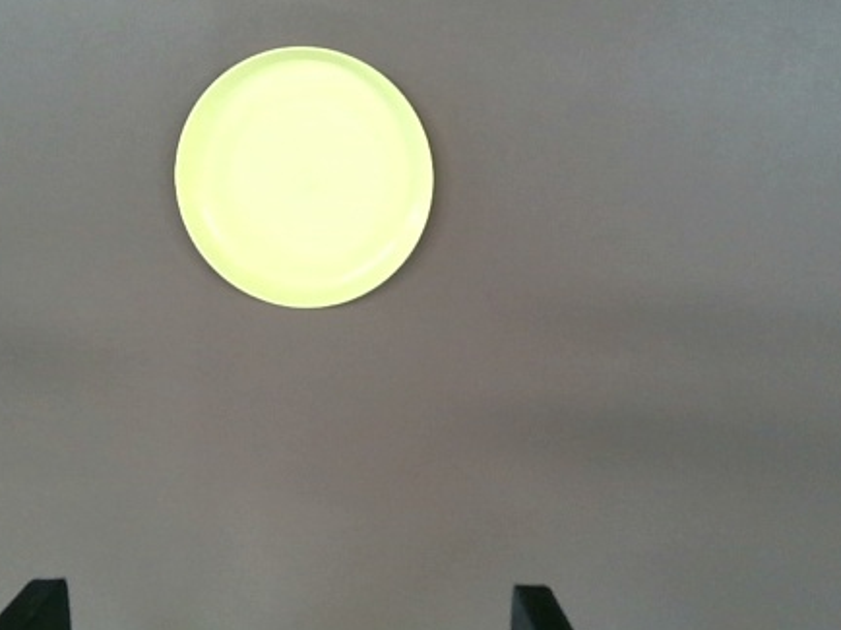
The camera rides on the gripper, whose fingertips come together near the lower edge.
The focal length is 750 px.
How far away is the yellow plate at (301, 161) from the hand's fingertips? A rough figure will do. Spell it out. Forty-three centimetres.
